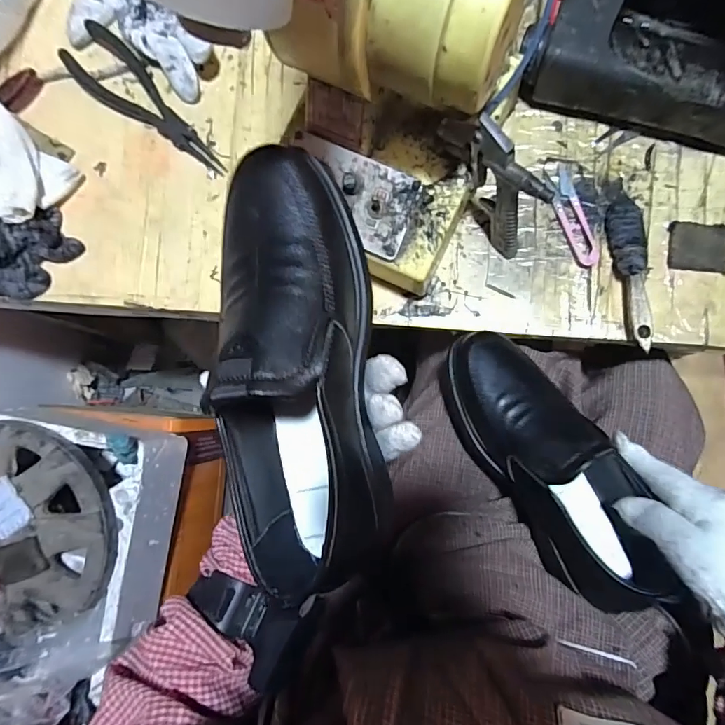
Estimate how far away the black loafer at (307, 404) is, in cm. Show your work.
Edge pixels: (267, 144), (313, 596)
True size across the view: about 26.2 cm
Size in pixels = sqrt((313 - 267)^2 + (596 - 144)^2) = 454 px
Focal length: about 460 px
Distance from the camera = focal length * true size / size in pixels = 460 * 26.2 / 454 = 26.5 cm
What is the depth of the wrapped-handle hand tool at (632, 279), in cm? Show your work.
Edge pixels: (617, 189), (645, 353)
True size across the view: about 15.3 cm
Size in pixels = sqrt((645 - 617)^2 + (353 - 189)^2) = 166 px
Distance from the camera = focal length * true size / size in pixels = 460 * 15.3 / 166 = 42.4 cm
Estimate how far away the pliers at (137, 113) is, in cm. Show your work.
Edge pixels: (66, 50), (210, 171)
True size across the view: about 18.6 cm
Size in pixels = sqrt((210 - 66)^2 + (171 - 50)^2) = 188 px
Distance from the camera = focal length * true size / size in pixels = 460 * 18.6 / 188 = 45.5 cm
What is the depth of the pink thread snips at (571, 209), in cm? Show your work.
Edge pixels: (556, 165), (593, 267)
True size across the view: about 10.4 cm
Size in pixels = sqrt((593 - 556)^2 + (267 - 165)^2) = 109 px
Distance from the camera = focal length * true size / size in pixels = 460 * 10.4 / 109 = 43.9 cm
